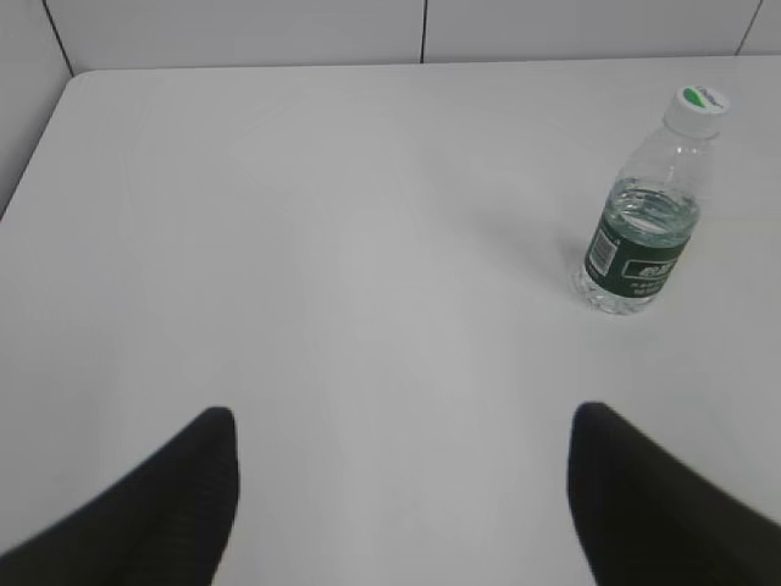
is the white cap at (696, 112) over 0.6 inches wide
yes
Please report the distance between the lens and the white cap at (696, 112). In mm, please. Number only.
371
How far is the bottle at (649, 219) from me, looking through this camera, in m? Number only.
0.405
